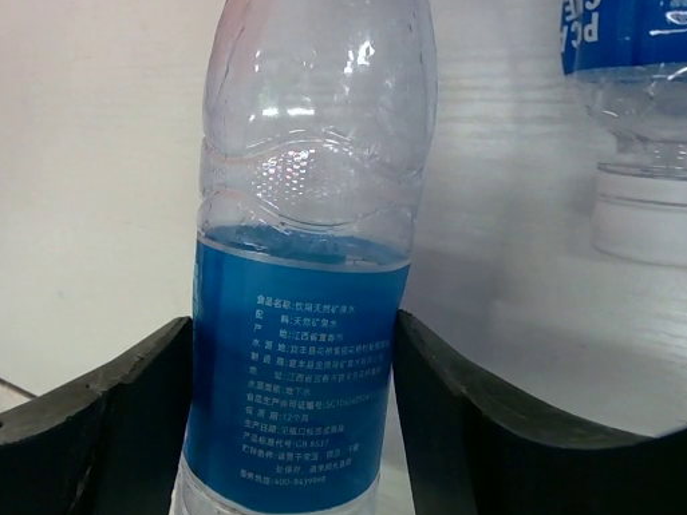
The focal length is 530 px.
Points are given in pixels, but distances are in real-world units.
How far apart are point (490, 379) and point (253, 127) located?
83 mm

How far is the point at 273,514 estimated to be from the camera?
128 mm

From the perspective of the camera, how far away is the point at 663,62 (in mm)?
115

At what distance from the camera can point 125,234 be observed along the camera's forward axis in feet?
0.904

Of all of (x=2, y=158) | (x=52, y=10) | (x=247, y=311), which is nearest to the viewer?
(x=247, y=311)

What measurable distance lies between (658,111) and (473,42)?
76 mm

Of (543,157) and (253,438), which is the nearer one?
(253,438)

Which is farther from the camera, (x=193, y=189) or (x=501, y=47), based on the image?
(x=193, y=189)

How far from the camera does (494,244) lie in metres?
0.188

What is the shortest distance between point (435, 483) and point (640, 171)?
0.297 ft

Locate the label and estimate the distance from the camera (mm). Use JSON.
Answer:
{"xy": [292, 389], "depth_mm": 124}

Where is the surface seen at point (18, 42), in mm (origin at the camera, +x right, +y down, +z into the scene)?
(-194, -128, 301)

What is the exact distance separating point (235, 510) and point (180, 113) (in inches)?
7.29

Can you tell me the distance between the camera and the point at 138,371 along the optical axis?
9.8 cm

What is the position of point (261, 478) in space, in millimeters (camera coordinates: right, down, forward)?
(-20, 53, 126)

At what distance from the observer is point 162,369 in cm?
11.0

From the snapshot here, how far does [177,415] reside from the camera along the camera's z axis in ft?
0.395

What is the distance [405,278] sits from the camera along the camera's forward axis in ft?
0.480
